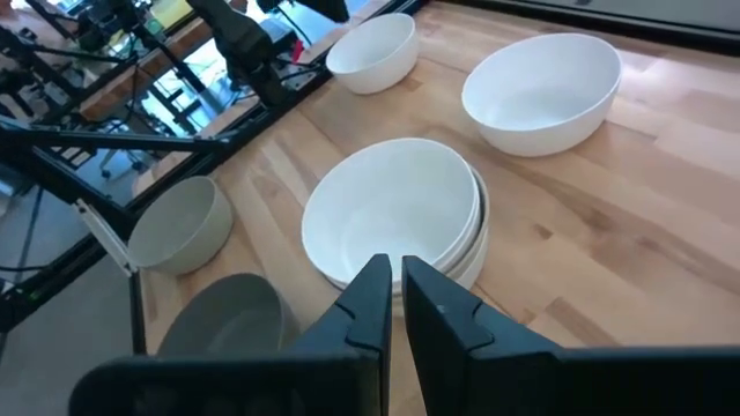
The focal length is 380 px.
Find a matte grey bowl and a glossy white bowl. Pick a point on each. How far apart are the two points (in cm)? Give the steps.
Matte grey bowl: at (237, 321), depth ≈ 44.2 cm
Glossy white bowl: at (183, 225), depth ≈ 60.8 cm
Difference across the image ≈ 18.0 cm
Depth difference = 60.8 − 44.2 = 16.6 cm
Total distance = √(difference across the image² + depth difference²) = √(18.0² + 16.6²) = 24.5 cm
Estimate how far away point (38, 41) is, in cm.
167.1
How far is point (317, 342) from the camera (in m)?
0.059
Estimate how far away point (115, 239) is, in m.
0.616
